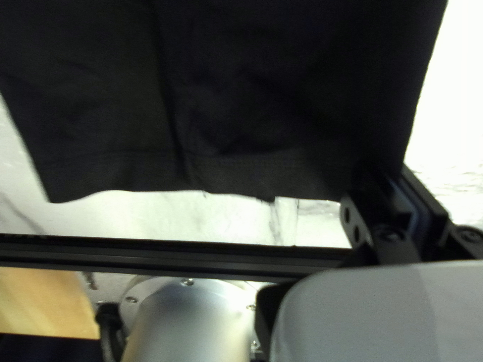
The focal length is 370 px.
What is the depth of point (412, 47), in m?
0.142
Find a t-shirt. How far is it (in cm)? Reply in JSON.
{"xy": [229, 114], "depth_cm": 17.7}
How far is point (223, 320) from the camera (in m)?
0.271
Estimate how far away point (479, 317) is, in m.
0.071
